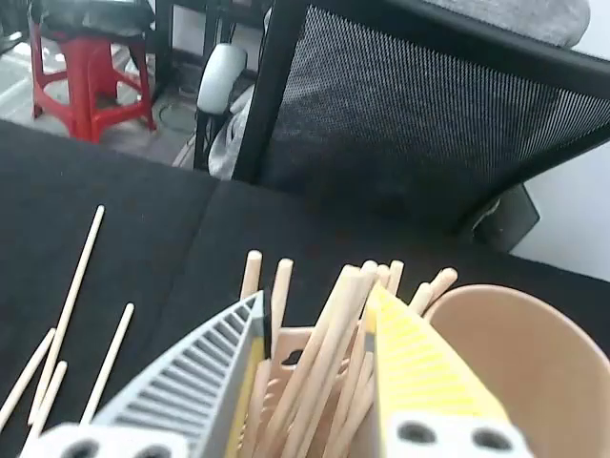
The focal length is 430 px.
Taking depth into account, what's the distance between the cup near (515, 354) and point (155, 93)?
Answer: Roughly 1.87 m.
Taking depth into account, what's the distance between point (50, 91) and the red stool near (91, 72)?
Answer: Roughly 0.34 m.
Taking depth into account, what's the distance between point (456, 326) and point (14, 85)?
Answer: Roughly 1.93 m.
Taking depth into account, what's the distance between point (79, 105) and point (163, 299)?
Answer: Roughly 1.29 m.
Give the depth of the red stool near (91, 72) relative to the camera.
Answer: Around 1.38 m.
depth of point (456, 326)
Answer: I'd estimate 0.19 m.
